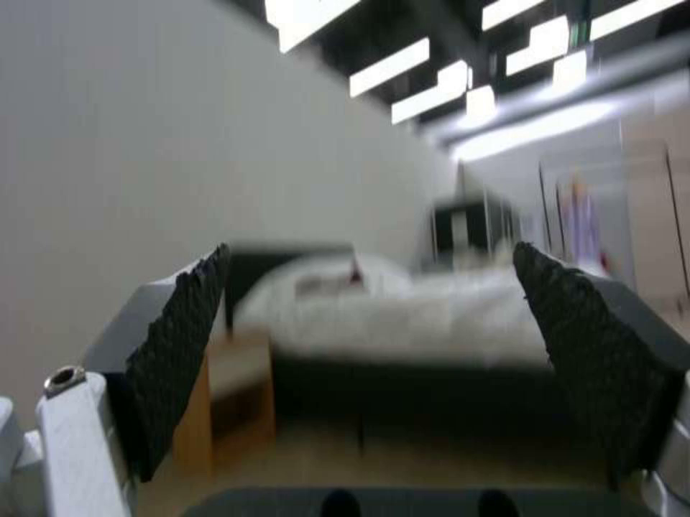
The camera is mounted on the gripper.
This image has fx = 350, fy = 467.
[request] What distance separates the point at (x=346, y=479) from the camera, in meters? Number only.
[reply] 1.441
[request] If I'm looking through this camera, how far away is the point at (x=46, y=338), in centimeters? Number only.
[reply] 155.4
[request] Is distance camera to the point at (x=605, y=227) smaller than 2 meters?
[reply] no
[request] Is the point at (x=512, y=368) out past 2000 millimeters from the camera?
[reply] no
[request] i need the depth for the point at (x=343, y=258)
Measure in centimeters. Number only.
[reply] 326.7
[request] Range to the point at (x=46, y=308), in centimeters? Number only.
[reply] 156.1
